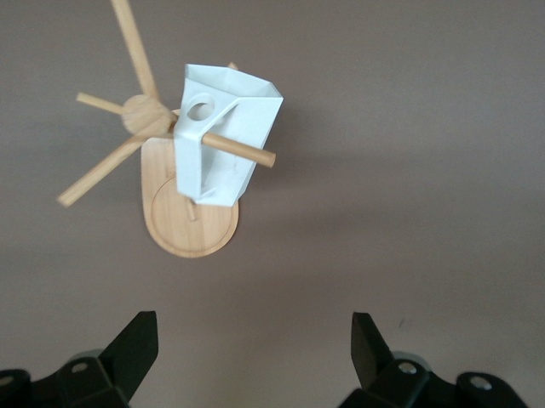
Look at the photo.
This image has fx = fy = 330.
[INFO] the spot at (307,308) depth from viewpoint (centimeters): 56.7
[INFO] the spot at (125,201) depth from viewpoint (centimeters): 48.6
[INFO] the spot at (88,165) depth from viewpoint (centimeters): 46.8
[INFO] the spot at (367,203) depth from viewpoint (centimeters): 54.8
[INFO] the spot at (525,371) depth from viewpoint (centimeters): 67.5
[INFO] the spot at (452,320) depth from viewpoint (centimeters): 62.1
